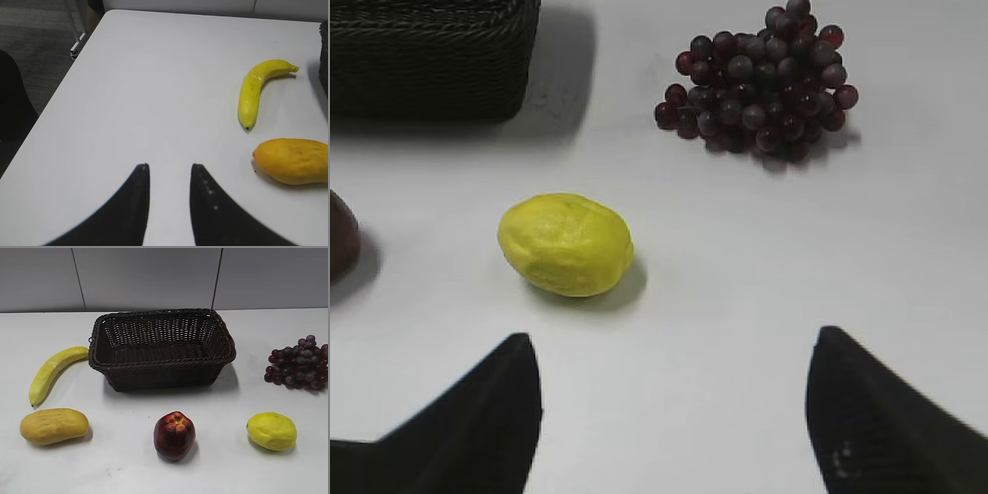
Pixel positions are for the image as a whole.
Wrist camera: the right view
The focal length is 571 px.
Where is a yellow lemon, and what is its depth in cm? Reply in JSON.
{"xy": [565, 245], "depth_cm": 36.4}
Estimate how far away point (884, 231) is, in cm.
43.6
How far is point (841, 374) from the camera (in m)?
0.100
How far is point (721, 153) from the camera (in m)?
0.491
